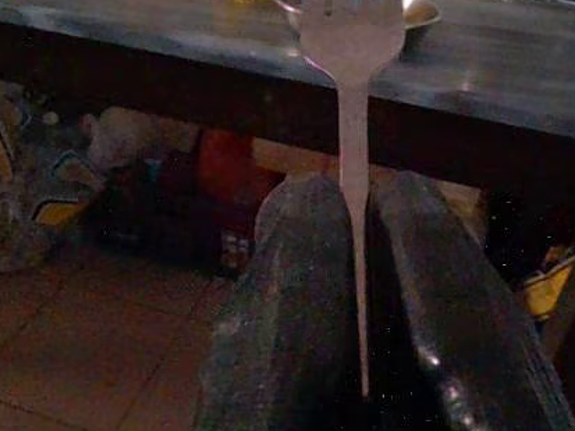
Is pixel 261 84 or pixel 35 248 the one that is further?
pixel 35 248

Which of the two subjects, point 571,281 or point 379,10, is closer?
point 379,10

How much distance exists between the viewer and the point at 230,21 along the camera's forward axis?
1.631ft

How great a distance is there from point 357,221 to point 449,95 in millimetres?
344

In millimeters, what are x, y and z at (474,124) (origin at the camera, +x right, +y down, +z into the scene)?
(144, -71, 426)

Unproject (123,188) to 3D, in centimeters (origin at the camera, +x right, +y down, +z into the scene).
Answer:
(-34.3, -5.9, 120.7)

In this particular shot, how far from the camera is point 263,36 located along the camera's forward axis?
470 mm

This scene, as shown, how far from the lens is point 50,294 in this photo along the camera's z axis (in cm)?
118.0

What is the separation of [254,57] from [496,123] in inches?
7.67

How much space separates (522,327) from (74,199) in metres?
1.164

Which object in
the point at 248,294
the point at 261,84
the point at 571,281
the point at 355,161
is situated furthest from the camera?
the point at 571,281

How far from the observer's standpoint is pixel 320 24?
4.93 inches

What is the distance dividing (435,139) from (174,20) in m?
0.244

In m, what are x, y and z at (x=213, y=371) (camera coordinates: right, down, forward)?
(-0.008, 0.017, 0.063)

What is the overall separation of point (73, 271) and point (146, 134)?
1.086 ft

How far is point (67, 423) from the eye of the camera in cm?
96.2

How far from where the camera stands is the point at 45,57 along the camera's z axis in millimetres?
524

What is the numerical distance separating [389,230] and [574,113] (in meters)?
0.383

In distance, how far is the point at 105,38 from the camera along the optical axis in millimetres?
474

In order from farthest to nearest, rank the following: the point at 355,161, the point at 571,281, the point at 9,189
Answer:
the point at 9,189, the point at 571,281, the point at 355,161

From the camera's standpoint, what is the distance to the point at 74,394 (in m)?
1.001

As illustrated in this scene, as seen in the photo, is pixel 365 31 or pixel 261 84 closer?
pixel 365 31

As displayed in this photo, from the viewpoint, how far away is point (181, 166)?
1162 millimetres
